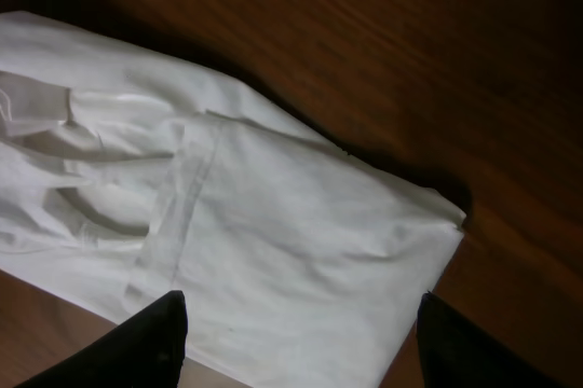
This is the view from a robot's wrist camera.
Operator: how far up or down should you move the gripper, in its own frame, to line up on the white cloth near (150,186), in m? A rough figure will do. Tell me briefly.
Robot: Move the gripper 0.03 metres down.
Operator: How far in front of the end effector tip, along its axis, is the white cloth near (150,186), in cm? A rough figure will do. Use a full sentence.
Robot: In the gripper's forward direction, the gap from the tips to the white cloth near (150,186) measures 16 centimetres.
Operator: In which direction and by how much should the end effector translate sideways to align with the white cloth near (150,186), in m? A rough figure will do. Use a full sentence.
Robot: With respect to the gripper tips, the lateral displacement of the white cloth near (150,186) is 0.11 metres left.
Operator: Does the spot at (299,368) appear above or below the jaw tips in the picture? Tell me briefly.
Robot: The spot at (299,368) appears below the jaw tips in the picture.
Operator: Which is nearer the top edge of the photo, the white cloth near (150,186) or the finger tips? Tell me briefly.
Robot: The white cloth near (150,186) is closer to the top edge than the finger tips.
